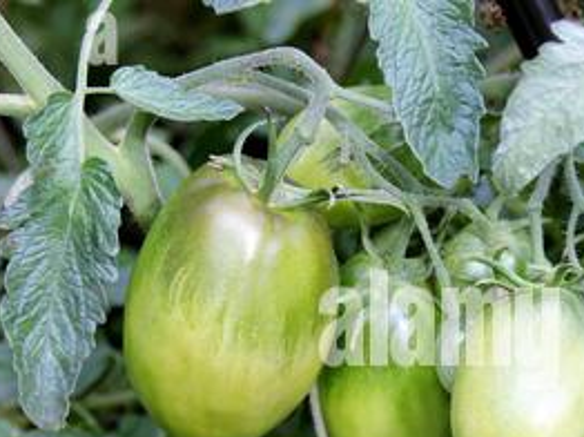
(1) What distance is the serrated leaf at <59, 261> from the camera at?
a: 0.57 metres
b: 0.40 metres
c: 0.29 metres
d: 0.80 metres
Solution: a
(2) Estimate the real-world distance between the surface at <339, 306> and the serrated leaf at <59, 261>.
a: 0.05 metres
b: 0.08 metres
Solution: b
(3) Estimate depth: the green tomato at <226, 313>.
a: 0.28 metres
b: 0.59 metres
Solution: b
(4) What's the camera's distance to the tomato cluster?
a: 0.62 metres
b: 1.08 metres
Solution: a
(5) Calculate the distance from the tomato cluster at <393, 413> to the green tomato at <226, 313>.
a: 0.03 metres
b: 0.06 metres
Solution: b
(6) How far off is the surface at <195, 337> from whoever took this picture?
a: 0.59 metres
b: 0.38 metres
Solution: a
